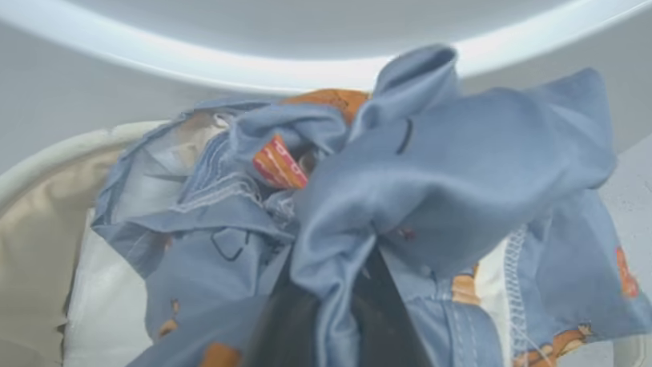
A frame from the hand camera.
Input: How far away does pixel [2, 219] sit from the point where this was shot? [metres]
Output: I'd say 0.215 m.
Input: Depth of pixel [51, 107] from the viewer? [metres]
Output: Approximately 0.216 m.
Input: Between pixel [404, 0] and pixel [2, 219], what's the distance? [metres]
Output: roughly 0.242 m
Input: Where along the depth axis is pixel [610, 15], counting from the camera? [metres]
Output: I'd estimate 0.185 m.
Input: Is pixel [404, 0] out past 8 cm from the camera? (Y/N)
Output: Y
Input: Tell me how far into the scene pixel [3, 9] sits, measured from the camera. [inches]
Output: About 6.9 in from the camera.
